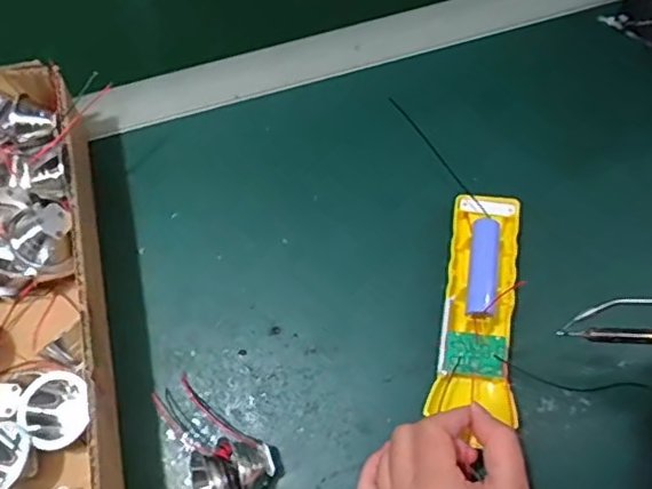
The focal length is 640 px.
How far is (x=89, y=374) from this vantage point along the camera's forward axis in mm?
365

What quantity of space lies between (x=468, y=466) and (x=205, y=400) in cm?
17.0

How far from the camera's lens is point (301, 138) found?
1.559ft

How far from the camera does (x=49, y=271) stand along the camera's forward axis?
42.5 centimetres

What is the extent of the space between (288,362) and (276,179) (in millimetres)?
135

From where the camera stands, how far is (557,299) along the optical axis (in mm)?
455

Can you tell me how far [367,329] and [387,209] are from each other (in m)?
0.089

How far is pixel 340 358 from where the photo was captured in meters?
0.419

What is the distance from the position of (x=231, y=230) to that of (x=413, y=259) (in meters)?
0.131

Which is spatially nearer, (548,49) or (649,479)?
(649,479)

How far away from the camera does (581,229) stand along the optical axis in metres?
0.478

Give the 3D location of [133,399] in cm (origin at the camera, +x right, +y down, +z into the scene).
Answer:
(-12.5, 10.1, 41.6)

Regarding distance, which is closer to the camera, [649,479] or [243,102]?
[649,479]

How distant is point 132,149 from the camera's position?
485 mm

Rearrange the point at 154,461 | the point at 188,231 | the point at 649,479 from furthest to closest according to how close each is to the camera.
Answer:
the point at 188,231, the point at 154,461, the point at 649,479

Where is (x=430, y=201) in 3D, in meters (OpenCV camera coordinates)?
(0.074, -0.030, 0.450)

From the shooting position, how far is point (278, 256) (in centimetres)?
44.8

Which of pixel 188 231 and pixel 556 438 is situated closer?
pixel 556 438

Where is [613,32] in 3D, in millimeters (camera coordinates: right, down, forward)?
(216, -159, 479)

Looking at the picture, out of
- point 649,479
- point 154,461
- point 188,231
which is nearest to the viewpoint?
point 649,479

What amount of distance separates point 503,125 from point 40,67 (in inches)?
13.00

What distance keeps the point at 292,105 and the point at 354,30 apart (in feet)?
0.271

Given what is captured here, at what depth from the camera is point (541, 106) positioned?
482mm
